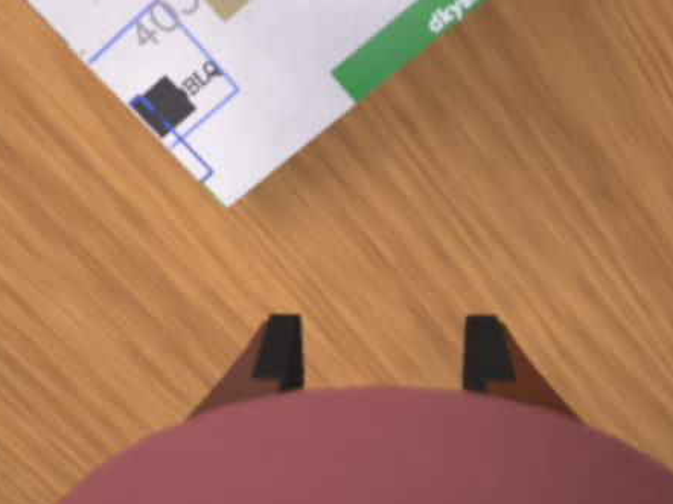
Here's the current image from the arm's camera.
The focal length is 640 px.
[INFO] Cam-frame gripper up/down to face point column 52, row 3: Up.
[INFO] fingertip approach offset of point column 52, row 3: 30 millimeters.
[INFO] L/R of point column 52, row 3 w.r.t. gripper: Left.
